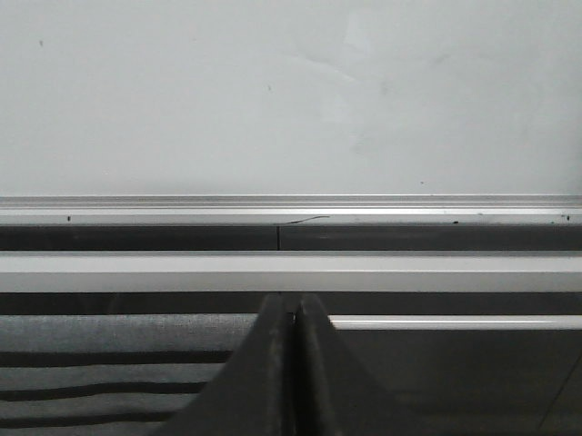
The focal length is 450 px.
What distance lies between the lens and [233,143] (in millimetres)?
233

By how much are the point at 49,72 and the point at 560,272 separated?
310mm

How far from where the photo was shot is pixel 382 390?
0.072 metres

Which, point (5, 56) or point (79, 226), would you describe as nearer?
point (5, 56)

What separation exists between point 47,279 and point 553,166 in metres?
0.299

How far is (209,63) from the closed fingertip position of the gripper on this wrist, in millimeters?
138

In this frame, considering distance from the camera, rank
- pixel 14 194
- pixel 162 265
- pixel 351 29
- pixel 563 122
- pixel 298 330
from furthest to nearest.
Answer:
pixel 162 265, pixel 14 194, pixel 563 122, pixel 351 29, pixel 298 330

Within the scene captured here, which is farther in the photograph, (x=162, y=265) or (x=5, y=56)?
(x=162, y=265)

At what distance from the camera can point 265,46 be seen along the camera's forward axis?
0.204 meters

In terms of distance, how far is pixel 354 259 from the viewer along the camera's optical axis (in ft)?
0.941

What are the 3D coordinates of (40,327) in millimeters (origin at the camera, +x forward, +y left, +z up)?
(314, 174, -88)

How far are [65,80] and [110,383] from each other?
0.792ft

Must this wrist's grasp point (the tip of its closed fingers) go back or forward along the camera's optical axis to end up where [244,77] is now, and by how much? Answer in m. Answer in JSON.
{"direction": "forward", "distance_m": 0.096}

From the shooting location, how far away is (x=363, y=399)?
0.070 meters

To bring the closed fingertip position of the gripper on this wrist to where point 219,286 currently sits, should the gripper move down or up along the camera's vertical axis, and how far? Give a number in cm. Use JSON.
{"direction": "down", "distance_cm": 2.2}

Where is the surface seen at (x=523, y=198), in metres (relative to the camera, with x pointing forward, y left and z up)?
(0.255, -0.131, 0.001)

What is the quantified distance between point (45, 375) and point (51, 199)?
6.60 inches

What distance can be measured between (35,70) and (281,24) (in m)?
0.117

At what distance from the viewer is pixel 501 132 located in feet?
0.753

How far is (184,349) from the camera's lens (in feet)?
1.077

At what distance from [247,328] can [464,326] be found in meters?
0.154

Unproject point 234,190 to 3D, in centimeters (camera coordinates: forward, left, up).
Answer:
(25.0, 3.2, 0.5)

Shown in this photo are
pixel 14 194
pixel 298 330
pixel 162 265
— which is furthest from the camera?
pixel 162 265

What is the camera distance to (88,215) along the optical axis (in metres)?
0.257

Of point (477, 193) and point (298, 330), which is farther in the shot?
point (477, 193)

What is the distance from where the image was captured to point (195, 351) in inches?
12.97

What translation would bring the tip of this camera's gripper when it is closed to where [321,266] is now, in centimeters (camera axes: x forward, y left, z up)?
(16.7, -1.9, -0.9)
